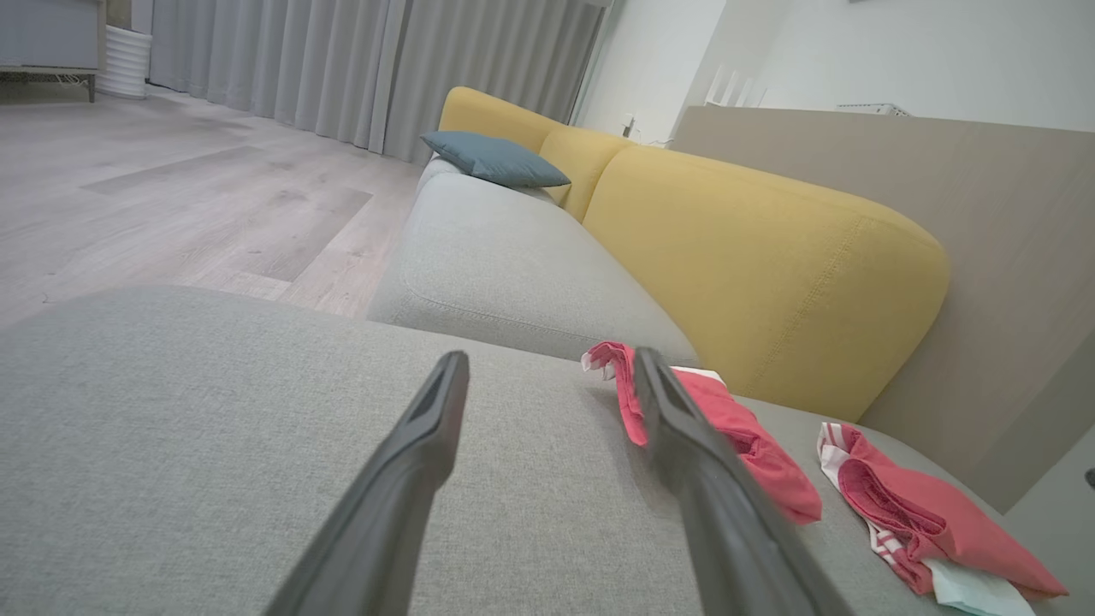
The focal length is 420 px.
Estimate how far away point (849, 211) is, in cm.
64.5
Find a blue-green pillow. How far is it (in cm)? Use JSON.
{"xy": [492, 159], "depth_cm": 160.7}
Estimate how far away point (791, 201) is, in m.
0.736
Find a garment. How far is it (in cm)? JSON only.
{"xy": [777, 473], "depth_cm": 29.7}
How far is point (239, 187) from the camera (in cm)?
164.6
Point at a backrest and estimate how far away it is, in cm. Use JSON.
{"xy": [796, 276], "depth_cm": 66.2}
